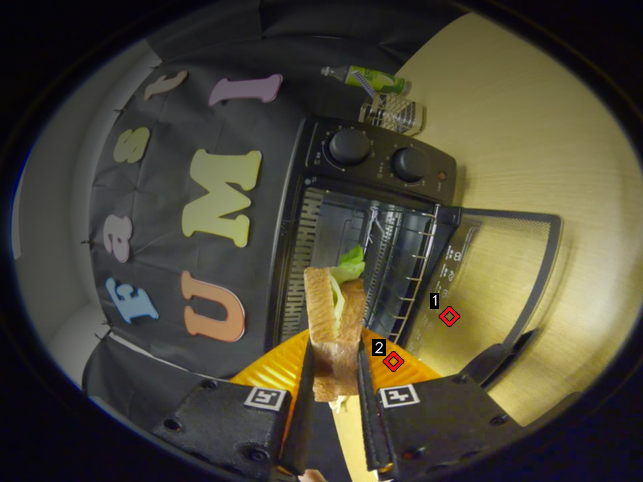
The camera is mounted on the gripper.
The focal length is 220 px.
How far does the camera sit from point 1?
0.185 m.

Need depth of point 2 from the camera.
0.084 m.

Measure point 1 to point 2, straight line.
0.145 m.

